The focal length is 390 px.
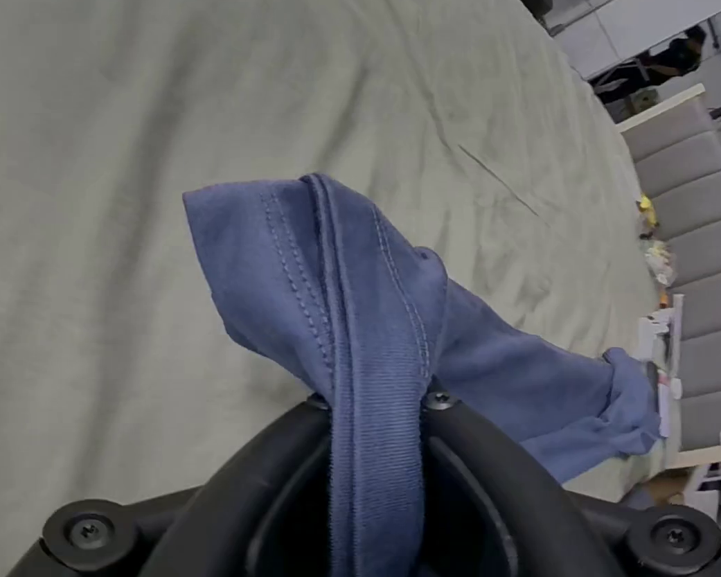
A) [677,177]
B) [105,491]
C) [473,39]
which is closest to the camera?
[105,491]

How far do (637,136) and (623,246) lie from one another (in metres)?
0.729

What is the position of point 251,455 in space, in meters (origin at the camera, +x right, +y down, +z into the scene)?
(-0.023, 0.036, 0.078)

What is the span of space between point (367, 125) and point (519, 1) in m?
0.866

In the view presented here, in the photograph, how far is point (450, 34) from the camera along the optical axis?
15.78 inches

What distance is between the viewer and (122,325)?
0.144m

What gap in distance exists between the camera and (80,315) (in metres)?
0.133

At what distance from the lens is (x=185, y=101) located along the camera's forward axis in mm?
175

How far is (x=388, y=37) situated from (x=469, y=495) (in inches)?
14.05

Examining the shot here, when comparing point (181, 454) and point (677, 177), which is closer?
point (181, 454)

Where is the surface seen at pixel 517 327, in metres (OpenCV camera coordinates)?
(0.141, 0.039, 0.342)

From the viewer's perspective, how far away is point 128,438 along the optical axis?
5.38 inches

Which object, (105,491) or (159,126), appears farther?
(159,126)

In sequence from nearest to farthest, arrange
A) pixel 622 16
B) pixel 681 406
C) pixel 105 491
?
pixel 105 491, pixel 681 406, pixel 622 16

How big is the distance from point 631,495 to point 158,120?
793 millimetres

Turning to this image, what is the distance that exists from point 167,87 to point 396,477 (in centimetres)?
19.8

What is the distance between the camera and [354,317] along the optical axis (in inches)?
3.89

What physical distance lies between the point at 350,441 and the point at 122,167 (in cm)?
15.0

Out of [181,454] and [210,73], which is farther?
[210,73]

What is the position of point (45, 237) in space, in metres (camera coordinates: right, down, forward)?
(-0.127, -0.013, 0.127)

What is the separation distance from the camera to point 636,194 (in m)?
0.966

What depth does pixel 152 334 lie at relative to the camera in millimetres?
152

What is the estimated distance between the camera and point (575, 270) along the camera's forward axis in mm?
475
